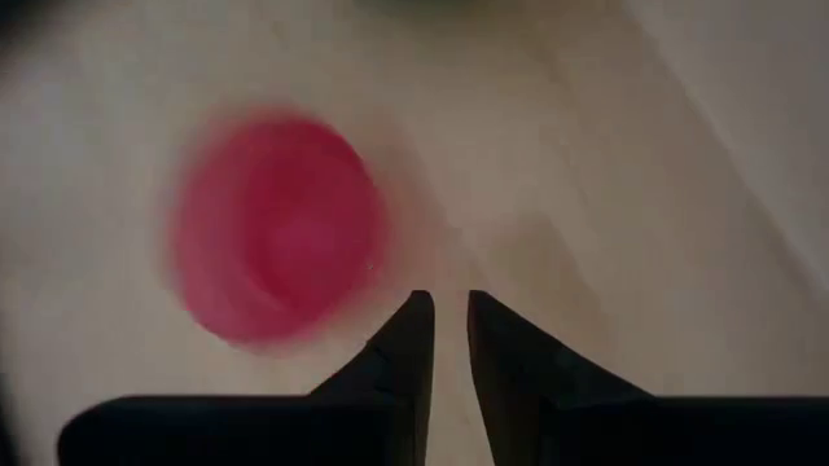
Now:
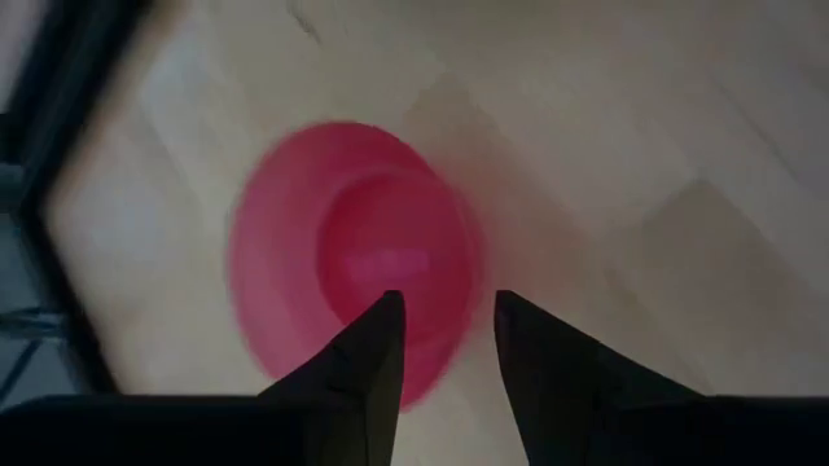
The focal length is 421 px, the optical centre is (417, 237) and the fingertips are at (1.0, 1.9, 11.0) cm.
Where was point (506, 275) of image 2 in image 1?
[402, 264]
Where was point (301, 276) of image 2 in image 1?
[234, 242]
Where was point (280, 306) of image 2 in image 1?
[213, 264]
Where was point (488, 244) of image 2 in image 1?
[392, 237]
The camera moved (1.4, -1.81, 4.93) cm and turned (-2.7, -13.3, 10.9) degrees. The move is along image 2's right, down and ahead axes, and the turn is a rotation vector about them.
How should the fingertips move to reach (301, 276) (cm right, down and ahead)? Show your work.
In image 1: (234, 242)
Lens distortion: small
Corrected for the turn = (234, 242) rotated by (2.7, 13.3, -10.9) degrees = (343, 246)
Parallax in x = 343 − 301 = 42 px
Pixels from centre = 343 − 417 = -74 px
Depth = (focal length × move right − pixels from centre × move ahead) ÷ parallax = (421 × 1.4 − (-74) × 4.93) ÷ 42 = (589.4 − (-364.82)) ÷ 42 = 954.22 ÷ 42 = 22.7 cm
Right of the camera = (x − centre x) × depth ÷ focal length = (301 − 417) × 22.7 ÷ 421 = -6.3 cm
Down from the camera = (y − centre y) × depth ÷ focal length = (276 − 237) × 22.7 ÷ 421 = 2.1 cm
Offset = (right, down, depth) − fingertips = (-6.3, 2.1, 22.7) − (1.0, 1.9, 11.0) = (-7.3, 0.2, 11.7) cm
Would the fingertips close on that exact spot? no
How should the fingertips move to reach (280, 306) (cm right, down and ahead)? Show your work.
In image 1: (213, 264)
Lens distortion: small
Corrected for the turn = (213, 264) rotated by (2.7, 13.3, -10.9) degrees = (329, 269)
Parallax in x = 329 − 280 = 49 px
Pixels from centre = 329 − 417 = -88 px
Depth = (focal length × move right − pixels from centre × move ahead) ÷ parallax = (421 × 1.4 − (-88) × 4.93) ÷ 49 = (589.4 − (-433.84)) ÷ 49 = 1023.24 ÷ 49 = 20.9 cm
Right of the camera = (x − centre x) × depth ÷ focal length = (280 − 417) × 20.9 ÷ 421 = -6.8 cm
Down from the camera = (y − centre y) × depth ÷ focal length = (306 − 237) × 20.9 ÷ 421 = 3.4 cm
Offset = (right, down, depth) − fingertips = (-6.8, 3.4, 20.9) − (1.0, 1.9, 11.0) = (-7.8, 1.5, 9.9) cm
Would the fingertips close on that exact spot? no
